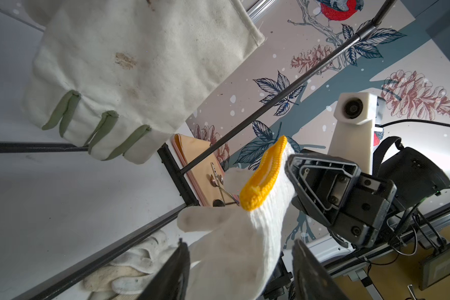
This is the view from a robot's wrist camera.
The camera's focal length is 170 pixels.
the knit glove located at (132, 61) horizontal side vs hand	left
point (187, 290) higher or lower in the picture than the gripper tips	lower
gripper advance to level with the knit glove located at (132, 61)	13.1cm
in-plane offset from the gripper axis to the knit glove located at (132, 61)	10.8cm to the left / 8.4cm up
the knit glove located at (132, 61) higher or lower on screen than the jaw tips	higher
